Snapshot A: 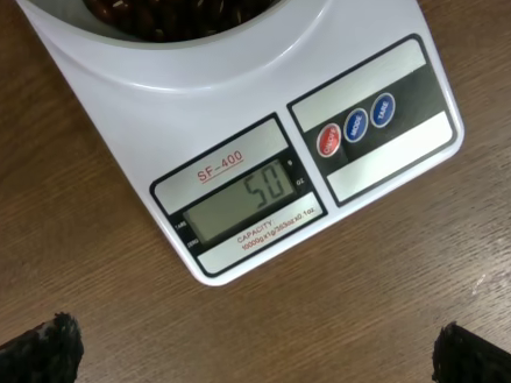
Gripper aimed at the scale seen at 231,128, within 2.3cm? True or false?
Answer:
False.
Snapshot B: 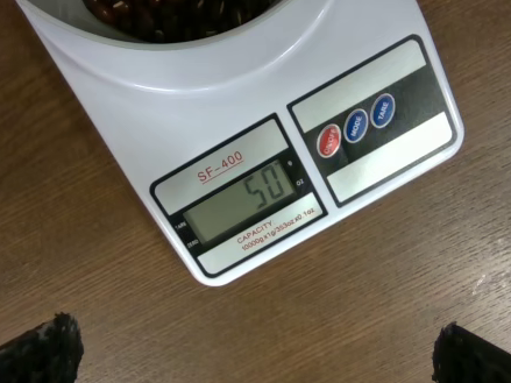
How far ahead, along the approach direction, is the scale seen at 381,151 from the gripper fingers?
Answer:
Approximately 11cm.
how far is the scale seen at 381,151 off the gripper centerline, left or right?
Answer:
6cm right.
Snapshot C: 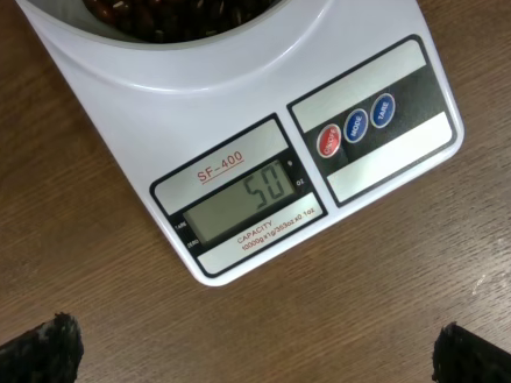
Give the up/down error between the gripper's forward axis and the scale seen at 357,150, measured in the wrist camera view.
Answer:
2cm up.
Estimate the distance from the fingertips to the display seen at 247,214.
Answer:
Approximately 9cm.
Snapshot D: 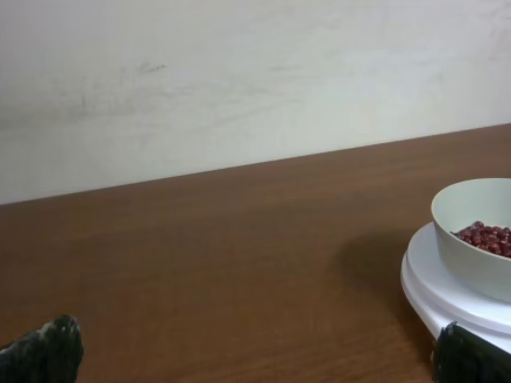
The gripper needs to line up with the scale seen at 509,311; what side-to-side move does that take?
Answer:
17cm right.
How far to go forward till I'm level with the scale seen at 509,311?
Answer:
Approximately 13cm.
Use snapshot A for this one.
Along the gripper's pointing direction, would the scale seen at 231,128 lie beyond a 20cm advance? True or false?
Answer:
False.
